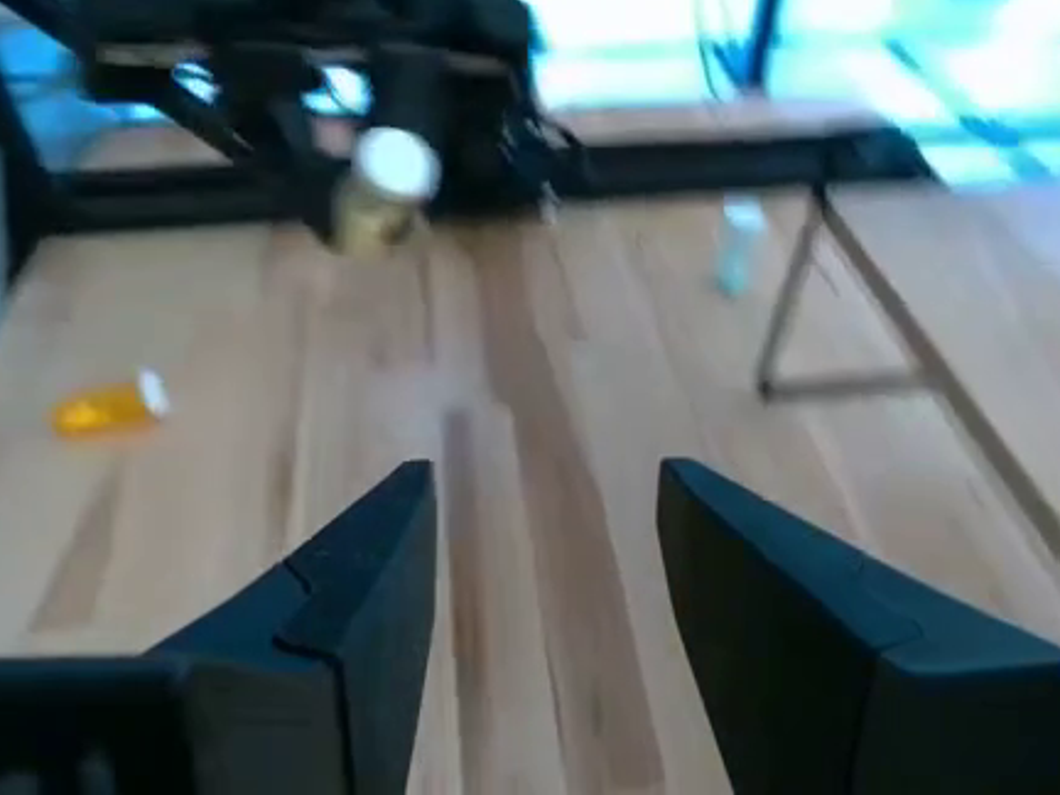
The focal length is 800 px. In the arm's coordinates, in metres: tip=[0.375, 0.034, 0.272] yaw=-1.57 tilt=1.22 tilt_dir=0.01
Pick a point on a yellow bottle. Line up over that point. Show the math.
Yellow bottle: at (116, 406)
Going straight down, the gripper lands: below the image
Error right in the image ≈ -0.244 m
Error up in the image ≈ 0.276 m
Image right, in the arm's axes = (cos(yaw), sin(yaw)) = (cos(-1.57), sin(-1.57)) = (0.001, -1.000)
Image up, in the arm's axes = (-sin(yaw), cos(yaw)) = (1.000, 0.001)
Move = error right * image right + error up * image up = -0.244 * (0.001, -1.000) + 0.276 * (1.000, 0.001) = (0.276, 0.244) m
Target = tip + move = (0.375, 0.034) + (0.276, 0.244) = (0.651, 0.278) m
Length of the move = sqrt(0.276^2 + 0.244^2) = 0.368 m
Lined up already (within 0.02 m)? 0.368 >= 0.02, so no
